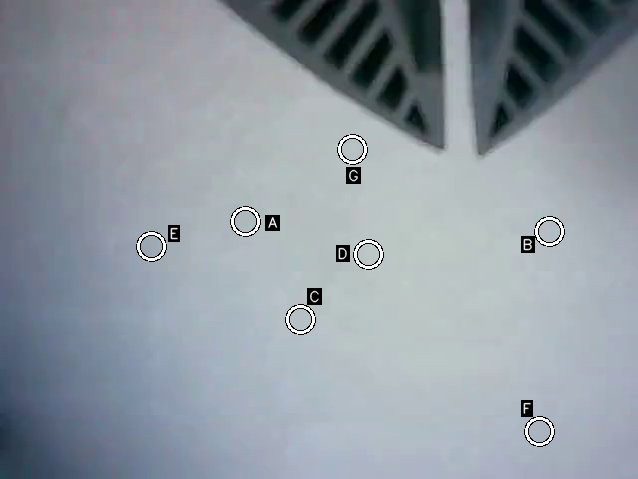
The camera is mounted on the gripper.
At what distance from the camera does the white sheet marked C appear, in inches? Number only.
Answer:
6.9
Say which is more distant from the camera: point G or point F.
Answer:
point G
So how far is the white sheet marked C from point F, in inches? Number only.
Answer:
3.8
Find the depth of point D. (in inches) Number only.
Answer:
7.5
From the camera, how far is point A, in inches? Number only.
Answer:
7.6
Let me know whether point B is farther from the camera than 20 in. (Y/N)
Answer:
N
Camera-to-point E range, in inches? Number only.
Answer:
7.2
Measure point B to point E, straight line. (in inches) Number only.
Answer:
6.9
